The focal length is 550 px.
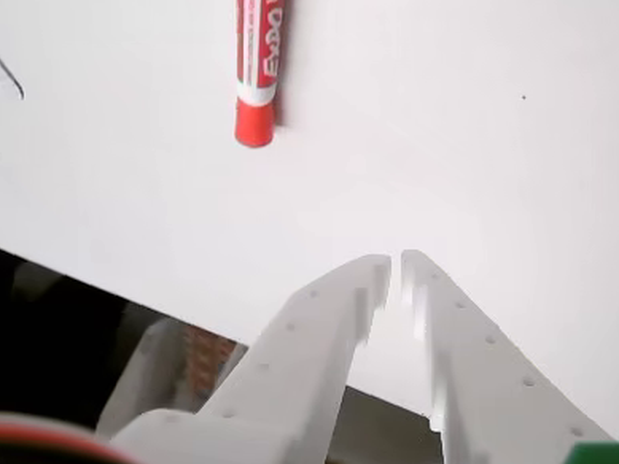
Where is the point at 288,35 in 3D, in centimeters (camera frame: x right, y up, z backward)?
(-0.9, 8.1, -22.6)

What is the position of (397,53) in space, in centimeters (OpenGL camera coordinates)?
(3.5, 7.2, -21.5)

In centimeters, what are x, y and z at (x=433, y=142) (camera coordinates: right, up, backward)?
(5.5, 4.0, -24.1)

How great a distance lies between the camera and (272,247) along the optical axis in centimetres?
34.3

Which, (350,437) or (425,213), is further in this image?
(350,437)

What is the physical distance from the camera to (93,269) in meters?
0.440

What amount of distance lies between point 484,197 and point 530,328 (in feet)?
0.358

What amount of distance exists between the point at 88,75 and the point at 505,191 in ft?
0.702

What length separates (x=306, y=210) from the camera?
12.07 inches

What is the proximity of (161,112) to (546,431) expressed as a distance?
25.4 centimetres

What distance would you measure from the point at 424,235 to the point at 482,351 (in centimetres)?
19.7

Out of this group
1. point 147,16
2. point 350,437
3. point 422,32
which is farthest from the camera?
point 350,437

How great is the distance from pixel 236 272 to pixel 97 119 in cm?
12.9

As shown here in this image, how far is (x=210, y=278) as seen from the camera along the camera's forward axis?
395 mm

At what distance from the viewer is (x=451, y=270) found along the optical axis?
0.995 ft

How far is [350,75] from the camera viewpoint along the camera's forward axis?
9.06 inches

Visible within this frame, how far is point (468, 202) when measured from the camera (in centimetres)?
26.1

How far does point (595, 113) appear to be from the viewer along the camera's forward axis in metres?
0.204

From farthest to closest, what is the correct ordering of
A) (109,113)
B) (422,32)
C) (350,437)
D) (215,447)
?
1. (350,437)
2. (109,113)
3. (422,32)
4. (215,447)

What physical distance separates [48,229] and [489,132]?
1.067ft

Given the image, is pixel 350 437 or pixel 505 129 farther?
pixel 350 437

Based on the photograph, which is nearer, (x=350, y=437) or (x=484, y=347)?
(x=484, y=347)

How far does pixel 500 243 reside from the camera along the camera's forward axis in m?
0.274
